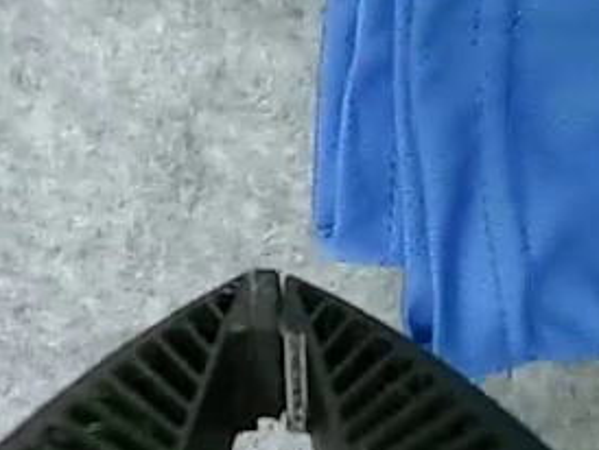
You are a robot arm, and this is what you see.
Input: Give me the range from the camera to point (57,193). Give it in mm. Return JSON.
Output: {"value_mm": 182}
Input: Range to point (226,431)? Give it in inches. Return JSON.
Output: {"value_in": 4.6}
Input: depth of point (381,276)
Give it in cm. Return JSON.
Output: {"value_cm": 18.7}
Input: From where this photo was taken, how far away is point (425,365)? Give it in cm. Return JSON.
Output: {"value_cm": 10.9}
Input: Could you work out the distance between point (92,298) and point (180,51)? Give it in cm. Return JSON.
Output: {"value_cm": 5.0}
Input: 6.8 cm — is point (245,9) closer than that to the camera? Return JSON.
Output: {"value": false}
